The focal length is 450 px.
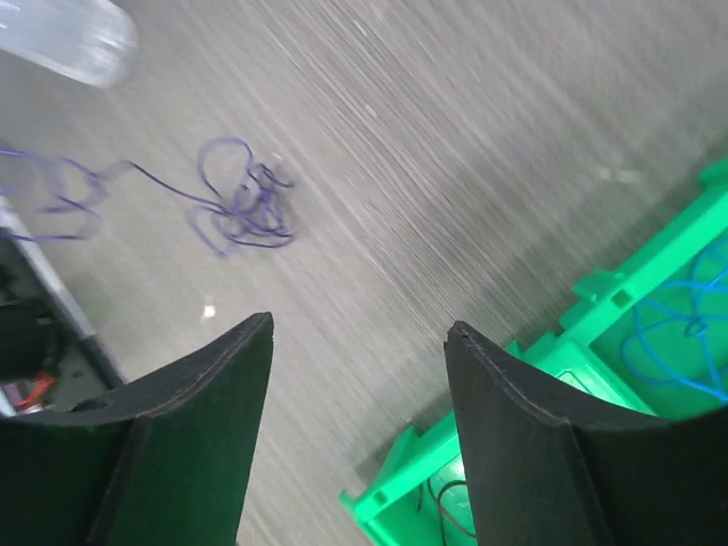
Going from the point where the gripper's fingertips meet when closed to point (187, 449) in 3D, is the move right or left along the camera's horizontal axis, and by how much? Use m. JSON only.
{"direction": "left", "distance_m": 0.030}

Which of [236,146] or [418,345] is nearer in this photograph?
[418,345]

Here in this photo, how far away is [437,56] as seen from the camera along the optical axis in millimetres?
282

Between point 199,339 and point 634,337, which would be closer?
point 634,337

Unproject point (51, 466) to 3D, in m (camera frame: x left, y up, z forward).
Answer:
(0.036, -0.022, 0.050)

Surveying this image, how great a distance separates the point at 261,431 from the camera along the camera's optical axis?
1.086ft

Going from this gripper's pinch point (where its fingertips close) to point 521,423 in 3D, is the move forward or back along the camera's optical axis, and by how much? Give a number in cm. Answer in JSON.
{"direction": "back", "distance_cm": 7.0}

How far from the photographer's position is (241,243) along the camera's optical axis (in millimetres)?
325

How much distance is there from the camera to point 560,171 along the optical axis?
0.878 feet

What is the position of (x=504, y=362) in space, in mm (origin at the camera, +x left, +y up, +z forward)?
(-32, -20, 101)

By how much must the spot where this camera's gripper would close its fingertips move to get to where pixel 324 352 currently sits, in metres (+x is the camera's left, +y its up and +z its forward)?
(0.026, -0.038, 0.165)

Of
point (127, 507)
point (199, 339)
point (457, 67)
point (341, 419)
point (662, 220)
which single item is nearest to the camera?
point (127, 507)

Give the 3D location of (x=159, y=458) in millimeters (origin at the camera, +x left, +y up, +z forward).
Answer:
(32, -29, 69)

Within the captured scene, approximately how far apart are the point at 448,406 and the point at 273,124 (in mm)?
228

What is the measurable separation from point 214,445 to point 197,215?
0.27 m

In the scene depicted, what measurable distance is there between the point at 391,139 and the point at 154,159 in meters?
0.19

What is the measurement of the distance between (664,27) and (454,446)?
25.8 centimetres

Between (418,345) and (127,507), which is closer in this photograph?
(127,507)

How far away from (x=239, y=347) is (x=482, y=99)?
0.762 ft

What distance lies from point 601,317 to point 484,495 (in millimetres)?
124

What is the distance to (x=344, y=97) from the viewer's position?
0.30 m

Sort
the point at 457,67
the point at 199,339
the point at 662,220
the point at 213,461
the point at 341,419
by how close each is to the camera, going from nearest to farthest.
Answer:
the point at 213,461 → the point at 662,220 → the point at 457,67 → the point at 341,419 → the point at 199,339

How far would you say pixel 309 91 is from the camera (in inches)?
11.98

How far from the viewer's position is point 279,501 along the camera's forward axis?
33.1 centimetres

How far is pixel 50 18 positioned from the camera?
0.28m

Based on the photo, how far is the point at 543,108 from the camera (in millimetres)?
268

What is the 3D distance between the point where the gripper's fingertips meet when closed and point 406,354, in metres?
0.16
